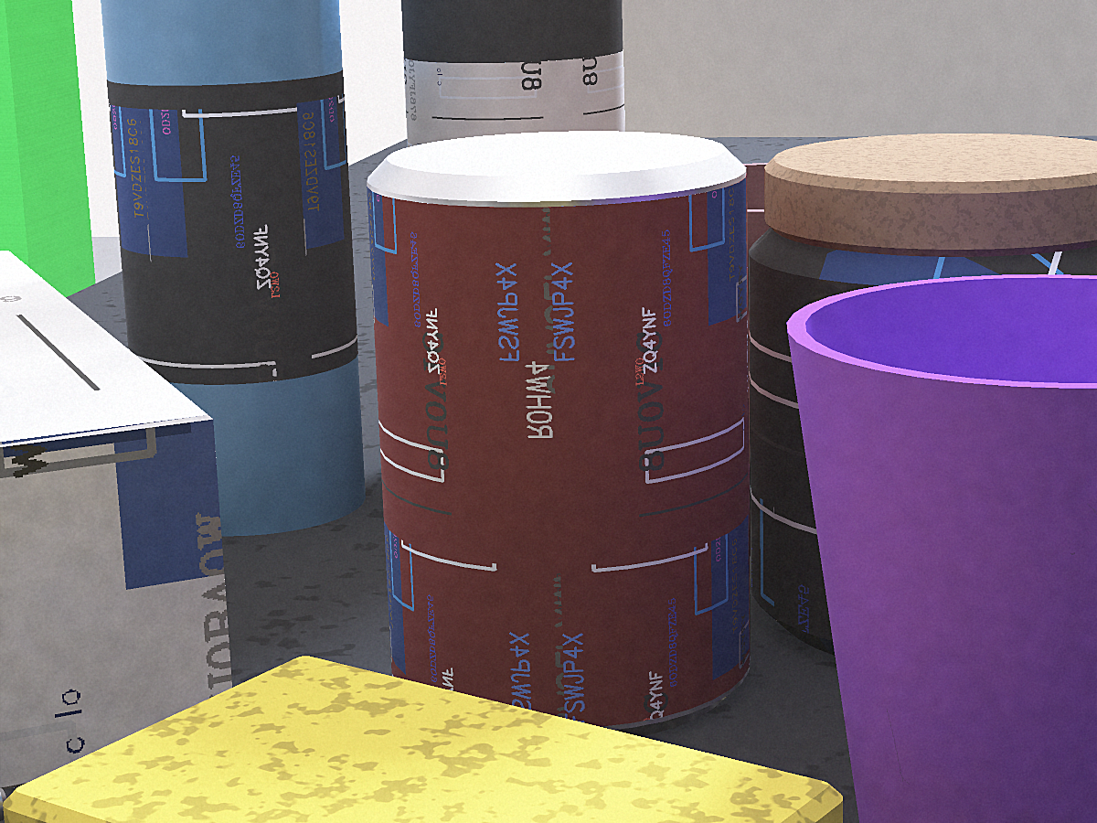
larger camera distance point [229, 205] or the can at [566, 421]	Point [229, 205].
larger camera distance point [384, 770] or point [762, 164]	Point [762, 164].
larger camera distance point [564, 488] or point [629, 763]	Point [564, 488].
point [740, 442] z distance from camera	41 cm.
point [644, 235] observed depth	39 cm.
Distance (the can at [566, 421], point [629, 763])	9 cm.
